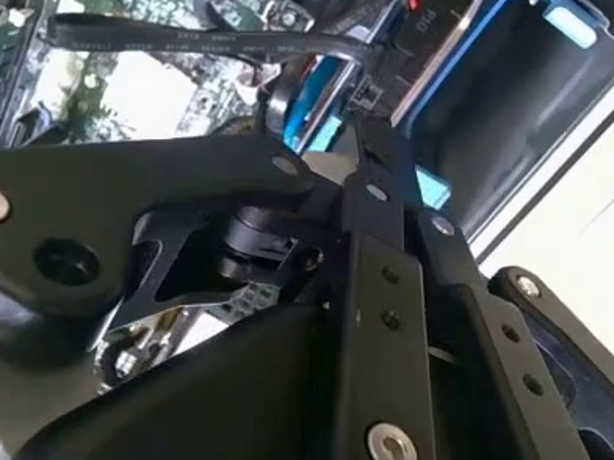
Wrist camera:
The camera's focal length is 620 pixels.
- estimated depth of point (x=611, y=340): 16.6 in
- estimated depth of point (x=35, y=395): 2.7 in
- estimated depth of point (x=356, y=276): 3.5 in
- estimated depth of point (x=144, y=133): 14.9 in
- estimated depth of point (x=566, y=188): 14.6 in
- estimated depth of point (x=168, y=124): 14.5 in
